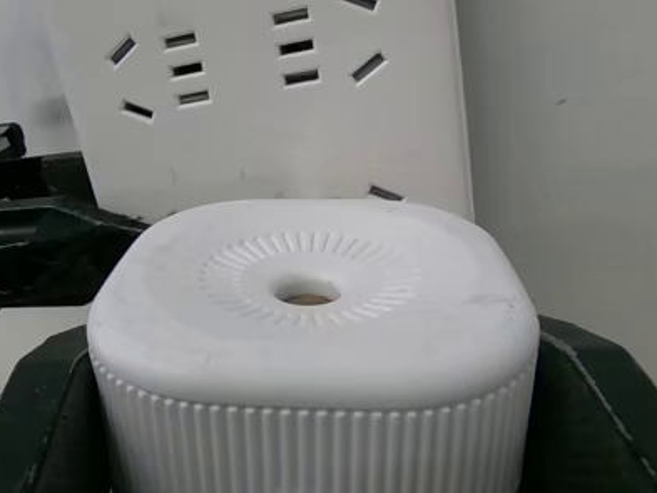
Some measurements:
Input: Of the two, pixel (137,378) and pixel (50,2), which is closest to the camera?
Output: Between pixel (137,378) and pixel (50,2), the one closer to the camera is pixel (137,378).
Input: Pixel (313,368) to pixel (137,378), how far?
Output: Straight-line distance, pixel (313,368) to pixel (137,378): 1.9 cm.
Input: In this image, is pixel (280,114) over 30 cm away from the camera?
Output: no
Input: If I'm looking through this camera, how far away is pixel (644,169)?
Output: As far as I can tell, pixel (644,169) is 16.0 cm from the camera.
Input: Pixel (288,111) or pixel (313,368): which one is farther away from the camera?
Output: Of pixel (288,111) and pixel (313,368), the camera is farther from pixel (288,111).
